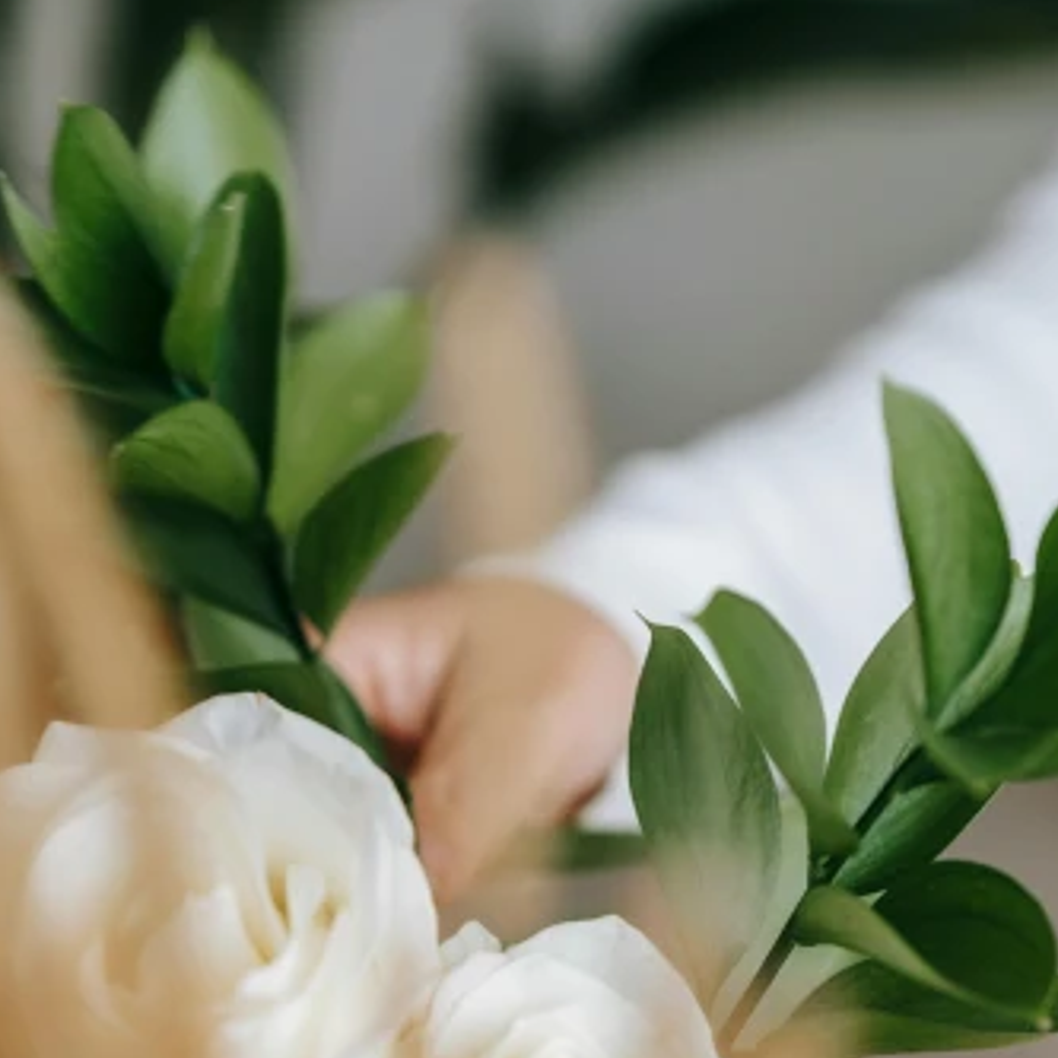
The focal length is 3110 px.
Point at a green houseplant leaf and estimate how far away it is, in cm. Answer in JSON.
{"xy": [703, 805], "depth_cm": 56.2}
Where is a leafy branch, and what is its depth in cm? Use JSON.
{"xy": [897, 786], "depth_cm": 59.8}
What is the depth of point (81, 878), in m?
0.480
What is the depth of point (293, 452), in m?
0.690
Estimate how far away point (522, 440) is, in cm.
54.8
